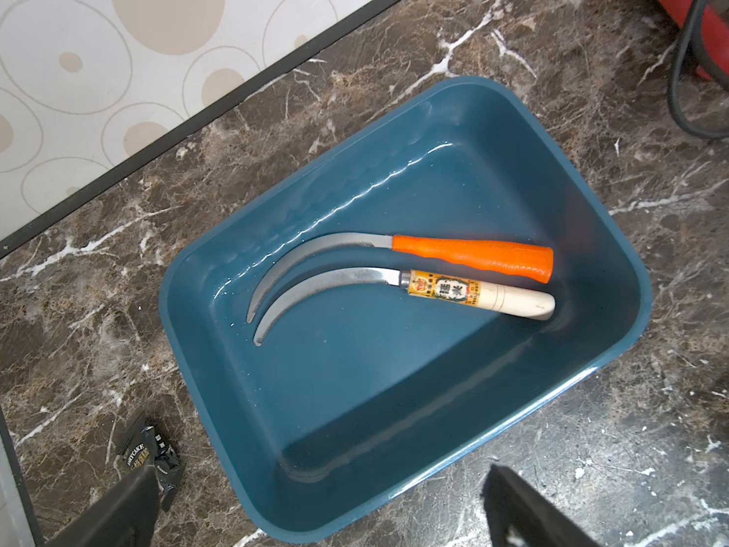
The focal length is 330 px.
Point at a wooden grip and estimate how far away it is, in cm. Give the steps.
Pixel: (505, 299)
Endpoints: (409, 282), (554, 308)
Size in the image = sqrt((554 - 409)^2 + (308 - 282)^2) = 147 px
Physical size: about 12.7 cm
Depth = focal length * physical size / size in the image = 330 * 12.7 / 147 = 28.5 cm
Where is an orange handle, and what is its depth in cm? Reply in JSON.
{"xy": [492, 255], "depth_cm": 30.9}
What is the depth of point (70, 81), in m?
0.322
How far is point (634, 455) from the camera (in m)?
0.293
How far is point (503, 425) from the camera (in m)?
0.241
